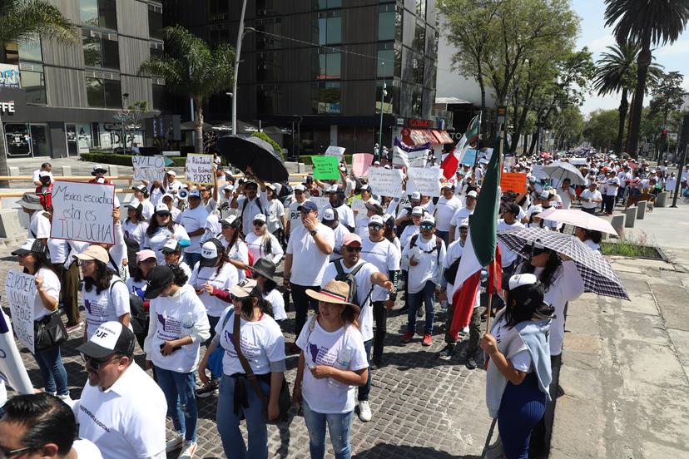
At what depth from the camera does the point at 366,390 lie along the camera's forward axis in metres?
4.88

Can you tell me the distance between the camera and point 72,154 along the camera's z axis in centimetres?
3719

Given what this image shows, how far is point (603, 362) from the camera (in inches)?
243

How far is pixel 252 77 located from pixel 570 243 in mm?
47234

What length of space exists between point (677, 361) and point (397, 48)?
38.9 meters

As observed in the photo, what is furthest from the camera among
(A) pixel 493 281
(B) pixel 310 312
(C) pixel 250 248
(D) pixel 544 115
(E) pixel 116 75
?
(D) pixel 544 115

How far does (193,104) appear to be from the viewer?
36.8 m

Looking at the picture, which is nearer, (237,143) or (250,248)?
(250,248)

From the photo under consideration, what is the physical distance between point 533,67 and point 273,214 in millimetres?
39629

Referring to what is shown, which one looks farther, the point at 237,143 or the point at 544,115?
the point at 544,115

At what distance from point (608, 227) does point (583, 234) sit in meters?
0.88

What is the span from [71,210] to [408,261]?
14.1ft

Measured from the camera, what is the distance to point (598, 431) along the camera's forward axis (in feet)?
15.2

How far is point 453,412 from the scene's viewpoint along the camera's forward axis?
16.5 ft

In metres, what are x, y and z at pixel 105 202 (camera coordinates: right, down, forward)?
(-2.75, -0.31, 5.37)

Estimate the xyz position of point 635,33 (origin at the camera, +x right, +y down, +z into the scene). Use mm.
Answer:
(25128, -16932, 40375)

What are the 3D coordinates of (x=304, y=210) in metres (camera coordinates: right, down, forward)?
(-0.47, -0.22, 5.59)

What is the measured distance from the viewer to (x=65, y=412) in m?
2.02

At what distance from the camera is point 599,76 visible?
54.9 m

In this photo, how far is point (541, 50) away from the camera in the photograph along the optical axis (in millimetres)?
38344

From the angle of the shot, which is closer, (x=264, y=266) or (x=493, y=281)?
(x=493, y=281)

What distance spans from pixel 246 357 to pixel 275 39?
46595 mm

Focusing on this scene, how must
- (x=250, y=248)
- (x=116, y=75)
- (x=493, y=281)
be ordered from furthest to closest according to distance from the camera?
(x=116, y=75) → (x=250, y=248) → (x=493, y=281)
